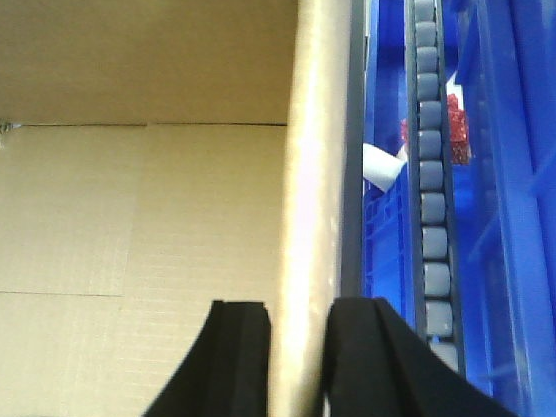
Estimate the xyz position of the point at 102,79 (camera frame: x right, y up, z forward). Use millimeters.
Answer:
(-105, 77, 300)

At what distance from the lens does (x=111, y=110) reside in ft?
1.113

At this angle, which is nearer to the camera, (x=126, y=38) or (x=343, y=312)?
(x=343, y=312)

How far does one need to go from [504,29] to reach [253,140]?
0.193 metres

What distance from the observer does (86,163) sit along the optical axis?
35.8 centimetres

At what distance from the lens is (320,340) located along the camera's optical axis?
0.101 meters

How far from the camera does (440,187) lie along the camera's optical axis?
47.7 cm

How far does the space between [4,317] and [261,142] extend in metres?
0.206

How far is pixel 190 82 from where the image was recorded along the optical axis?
0.292 meters

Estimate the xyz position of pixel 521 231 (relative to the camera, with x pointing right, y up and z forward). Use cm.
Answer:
(13.0, -1.2, 26.5)

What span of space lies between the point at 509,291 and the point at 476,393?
0.704ft

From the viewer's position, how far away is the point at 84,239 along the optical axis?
0.344m

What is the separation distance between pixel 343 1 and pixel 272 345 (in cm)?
9.0

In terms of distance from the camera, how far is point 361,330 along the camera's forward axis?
10.1 cm

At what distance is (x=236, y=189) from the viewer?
1.091 feet

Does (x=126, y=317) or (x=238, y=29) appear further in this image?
(x=126, y=317)

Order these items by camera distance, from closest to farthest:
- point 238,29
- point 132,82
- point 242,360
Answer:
point 242,360, point 238,29, point 132,82

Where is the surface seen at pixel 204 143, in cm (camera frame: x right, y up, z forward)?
(-5.1, 4.5, 34.5)

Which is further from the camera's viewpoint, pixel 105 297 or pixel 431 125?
pixel 431 125

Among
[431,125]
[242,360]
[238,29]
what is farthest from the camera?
[431,125]

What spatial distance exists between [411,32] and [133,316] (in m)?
0.449

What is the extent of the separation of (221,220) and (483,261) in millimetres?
196

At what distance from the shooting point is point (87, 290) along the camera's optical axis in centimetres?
33.5
